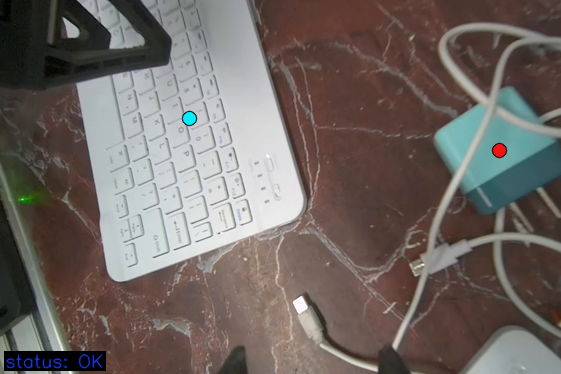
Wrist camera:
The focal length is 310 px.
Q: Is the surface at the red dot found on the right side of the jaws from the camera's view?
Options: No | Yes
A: Yes
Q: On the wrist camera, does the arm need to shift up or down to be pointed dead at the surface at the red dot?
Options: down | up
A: up
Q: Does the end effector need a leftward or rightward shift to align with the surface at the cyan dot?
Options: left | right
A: left
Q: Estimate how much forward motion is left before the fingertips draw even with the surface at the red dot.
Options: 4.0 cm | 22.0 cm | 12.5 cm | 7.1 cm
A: 7.1 cm
